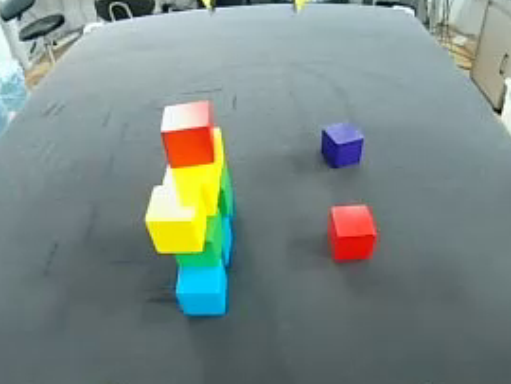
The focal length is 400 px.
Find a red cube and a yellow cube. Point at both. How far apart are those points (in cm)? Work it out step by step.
Red cube: pixel (351, 224), depth ~ 29.6 cm
Yellow cube: pixel (173, 224), depth ~ 22.8 cm
Difference across the image ~ 11.8 cm
Depth difference = 29.6 - 22.8 = 6.8 cm
Straight-line distance = sqrt(difference across the image**2 + depth difference**2) = sqrt(11.8**2 + 6.8**2) = 13.6 cm
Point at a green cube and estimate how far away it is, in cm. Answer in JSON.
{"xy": [211, 252], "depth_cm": 26.3}
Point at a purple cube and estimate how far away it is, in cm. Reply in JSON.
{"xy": [341, 139], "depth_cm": 36.0}
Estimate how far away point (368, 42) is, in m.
0.575
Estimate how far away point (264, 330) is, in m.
0.278
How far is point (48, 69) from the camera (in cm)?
228.6
